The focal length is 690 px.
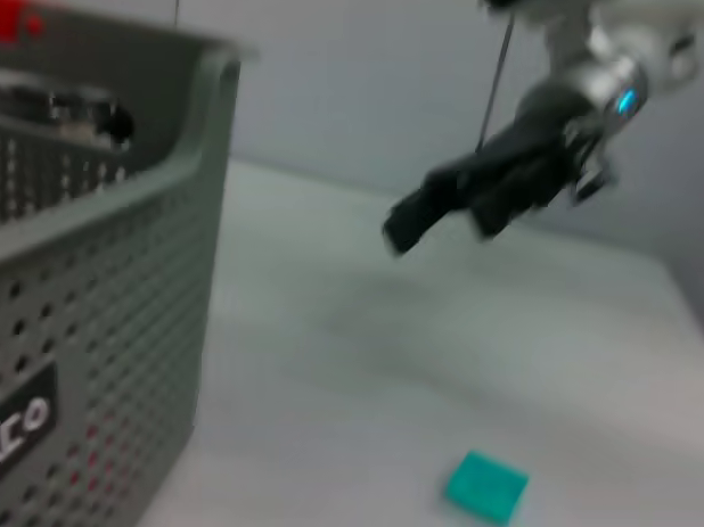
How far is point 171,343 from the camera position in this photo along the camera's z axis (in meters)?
0.262

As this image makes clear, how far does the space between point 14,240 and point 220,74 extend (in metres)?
0.106

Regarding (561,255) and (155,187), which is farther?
(561,255)

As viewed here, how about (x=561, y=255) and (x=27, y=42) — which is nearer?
(x=27, y=42)

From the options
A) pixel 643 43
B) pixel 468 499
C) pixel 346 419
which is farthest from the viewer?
pixel 643 43

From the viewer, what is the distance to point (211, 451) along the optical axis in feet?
1.102

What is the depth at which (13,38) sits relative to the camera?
0.328 m

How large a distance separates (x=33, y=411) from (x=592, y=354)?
1.374ft

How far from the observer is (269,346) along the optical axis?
0.440m

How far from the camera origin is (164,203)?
0.742 ft

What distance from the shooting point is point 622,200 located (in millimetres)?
778

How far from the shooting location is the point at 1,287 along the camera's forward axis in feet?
0.508

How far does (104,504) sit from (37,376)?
77 mm

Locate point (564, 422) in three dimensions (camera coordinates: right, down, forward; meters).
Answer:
(0.125, 0.094, 0.413)

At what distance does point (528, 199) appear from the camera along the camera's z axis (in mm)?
325

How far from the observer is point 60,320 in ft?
0.593

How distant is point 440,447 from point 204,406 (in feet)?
0.416

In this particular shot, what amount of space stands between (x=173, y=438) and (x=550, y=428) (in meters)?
0.221

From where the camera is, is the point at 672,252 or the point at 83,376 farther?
the point at 672,252

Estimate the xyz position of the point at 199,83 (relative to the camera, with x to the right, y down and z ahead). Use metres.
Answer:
(-0.050, -0.059, 0.228)

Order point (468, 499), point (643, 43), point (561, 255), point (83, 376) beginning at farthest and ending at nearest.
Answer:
1. point (561, 255)
2. point (643, 43)
3. point (468, 499)
4. point (83, 376)

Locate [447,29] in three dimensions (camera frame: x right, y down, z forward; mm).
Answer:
(104, -258, 770)

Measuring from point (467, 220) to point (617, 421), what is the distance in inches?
15.19
